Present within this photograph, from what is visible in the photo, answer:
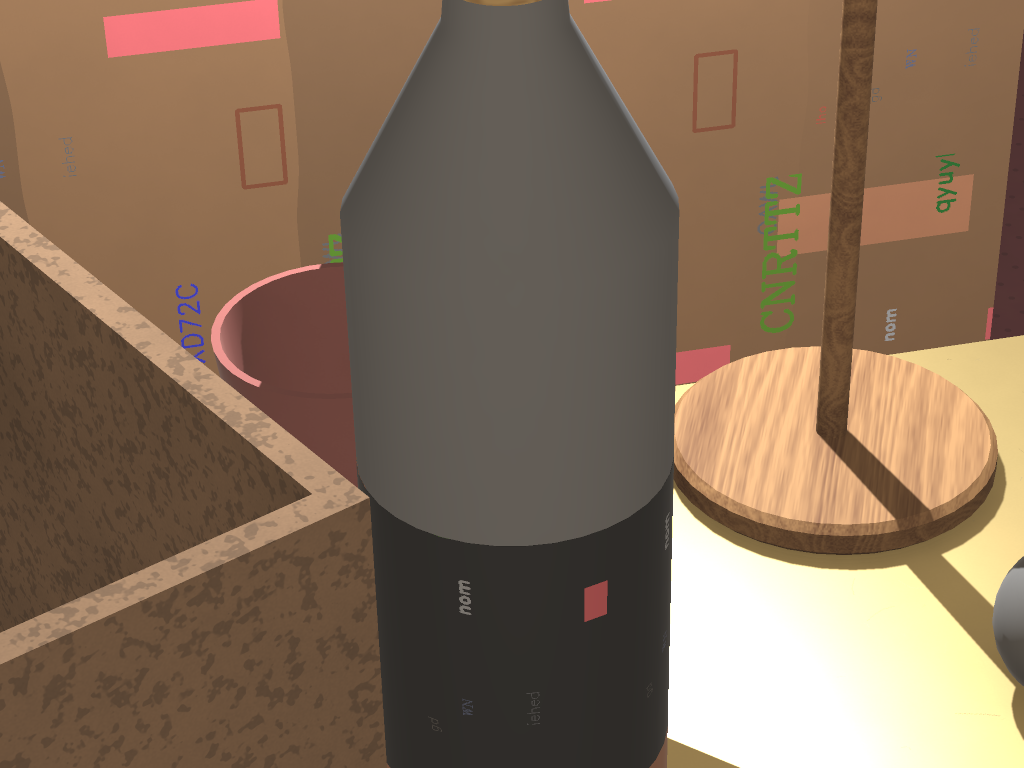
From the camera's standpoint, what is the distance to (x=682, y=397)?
3.056 feet

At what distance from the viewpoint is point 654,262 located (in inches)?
23.33

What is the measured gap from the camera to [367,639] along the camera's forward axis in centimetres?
54.6

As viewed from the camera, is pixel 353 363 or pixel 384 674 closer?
pixel 353 363

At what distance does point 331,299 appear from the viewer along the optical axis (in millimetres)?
833

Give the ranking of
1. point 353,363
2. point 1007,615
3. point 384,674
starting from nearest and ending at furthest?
point 353,363 → point 384,674 → point 1007,615

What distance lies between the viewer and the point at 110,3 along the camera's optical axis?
1201 mm

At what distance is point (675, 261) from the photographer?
60.9cm

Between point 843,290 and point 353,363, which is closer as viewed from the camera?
point 353,363

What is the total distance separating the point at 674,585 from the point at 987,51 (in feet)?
1.932

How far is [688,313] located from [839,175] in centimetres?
54.5

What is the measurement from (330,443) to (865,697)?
0.201 metres

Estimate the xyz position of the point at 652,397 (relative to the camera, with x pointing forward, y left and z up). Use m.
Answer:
(0.615, -0.037, -0.004)

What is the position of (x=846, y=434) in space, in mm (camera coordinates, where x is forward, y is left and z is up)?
(905, -128, -19)

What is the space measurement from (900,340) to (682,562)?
1.974 feet

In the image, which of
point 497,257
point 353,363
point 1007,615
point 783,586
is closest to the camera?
point 497,257

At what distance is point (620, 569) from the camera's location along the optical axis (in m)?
0.634

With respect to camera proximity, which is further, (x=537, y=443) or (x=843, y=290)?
(x=843, y=290)

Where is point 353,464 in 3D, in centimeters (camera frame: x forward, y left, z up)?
(77.6, 5.2, -2.7)

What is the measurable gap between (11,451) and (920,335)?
2.785 ft

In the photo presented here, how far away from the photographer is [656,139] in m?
1.317

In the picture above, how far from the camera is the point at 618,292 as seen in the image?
58.6 cm

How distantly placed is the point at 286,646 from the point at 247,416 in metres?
0.058
